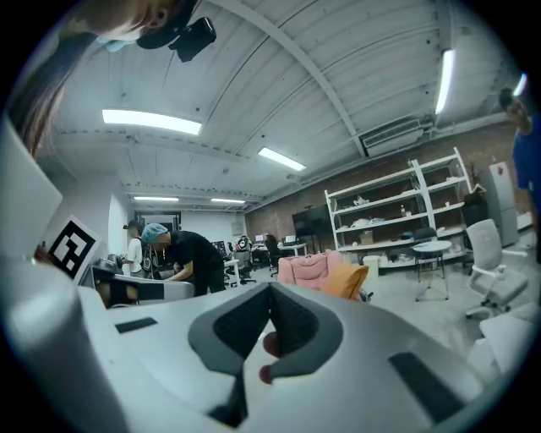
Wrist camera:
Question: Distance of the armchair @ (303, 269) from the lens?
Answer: Maybe 3.9 feet.

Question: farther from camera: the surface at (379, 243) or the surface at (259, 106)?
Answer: The surface at (379, 243), it's more distant.

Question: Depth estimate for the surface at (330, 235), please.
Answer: Close to 11.1 feet.

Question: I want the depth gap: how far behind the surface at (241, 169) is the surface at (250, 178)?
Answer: I'd say 1.8 feet.

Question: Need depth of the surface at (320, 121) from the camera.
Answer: Depth: 5.9 feet.

